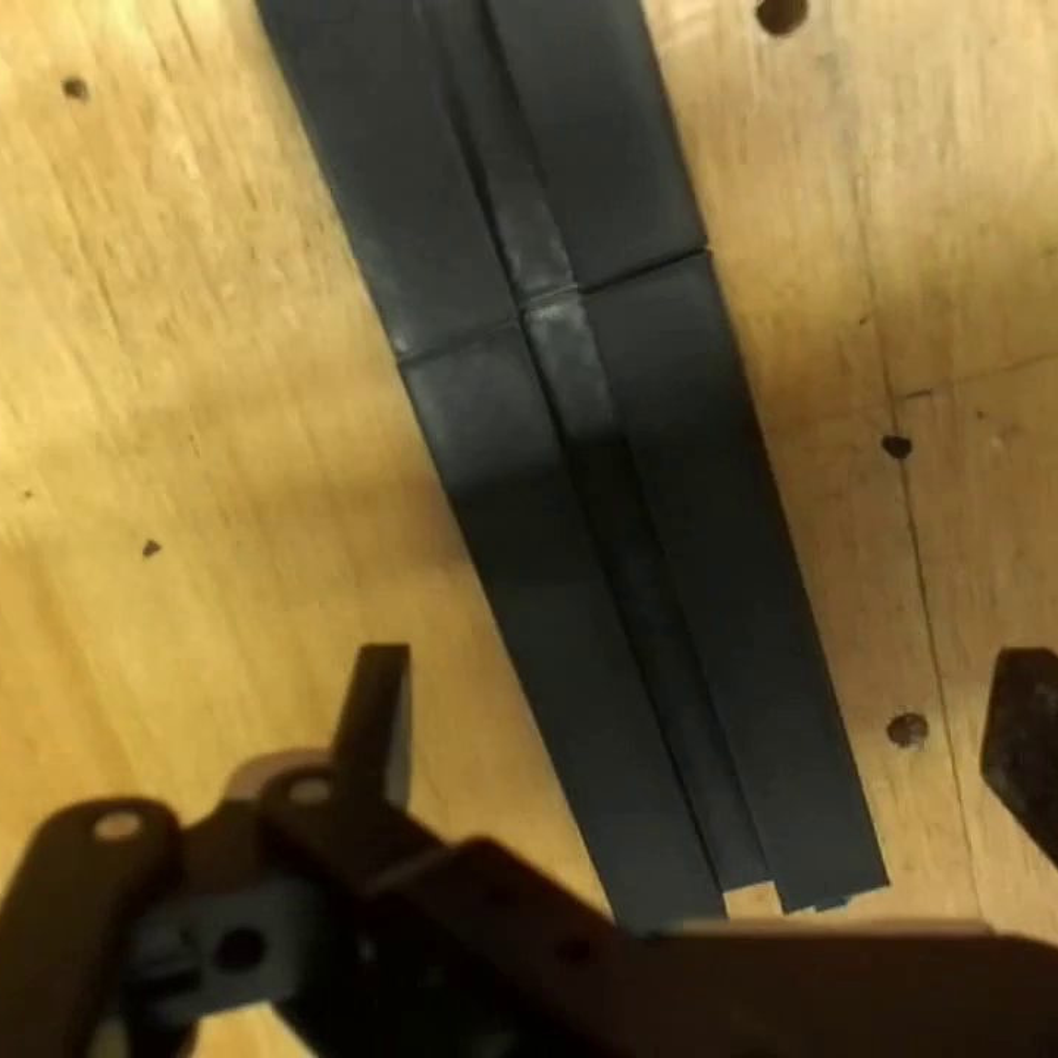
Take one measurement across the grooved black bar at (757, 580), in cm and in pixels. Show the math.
Physical size ~ 2.6 cm
Edges: (681, 603), (798, 568)
Size in the image = sqrt((798 - 681)**2 + (603 - 568)**2) = 122 px
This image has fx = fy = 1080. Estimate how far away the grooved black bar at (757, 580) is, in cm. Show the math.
Depth = focal length * physical size / size in the image = 1080 * 2.6 / 122 = 23.0 cm
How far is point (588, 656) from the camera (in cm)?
24.3
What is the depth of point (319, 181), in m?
0.211
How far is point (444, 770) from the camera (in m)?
0.257
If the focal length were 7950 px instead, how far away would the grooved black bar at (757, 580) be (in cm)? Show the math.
Depth = focal length * physical size / size in the image = 7950 * 2.6 / 122 = 169.4 cm
